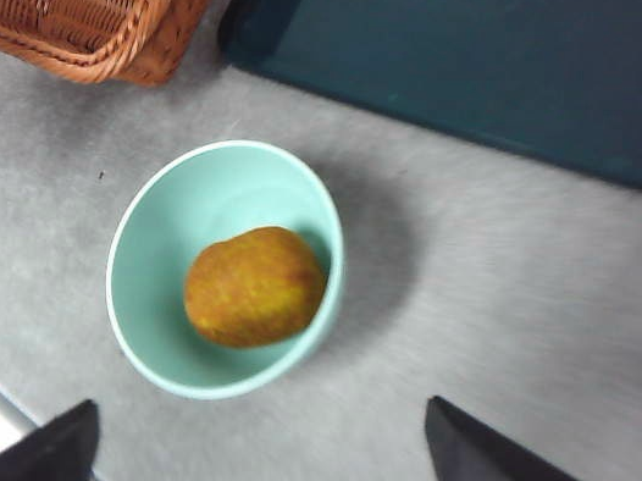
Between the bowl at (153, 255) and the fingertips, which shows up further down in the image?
The fingertips
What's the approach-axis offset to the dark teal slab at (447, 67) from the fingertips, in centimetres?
Approximately 20.1 cm
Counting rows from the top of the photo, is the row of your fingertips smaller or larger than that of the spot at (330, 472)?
Smaller
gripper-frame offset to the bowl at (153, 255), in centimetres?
5.9 cm left, 2.2 cm down, 18.0 cm forward
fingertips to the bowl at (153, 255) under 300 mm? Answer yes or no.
Yes
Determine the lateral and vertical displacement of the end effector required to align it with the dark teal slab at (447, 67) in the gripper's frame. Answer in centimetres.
9.5 cm right, 7.3 cm up
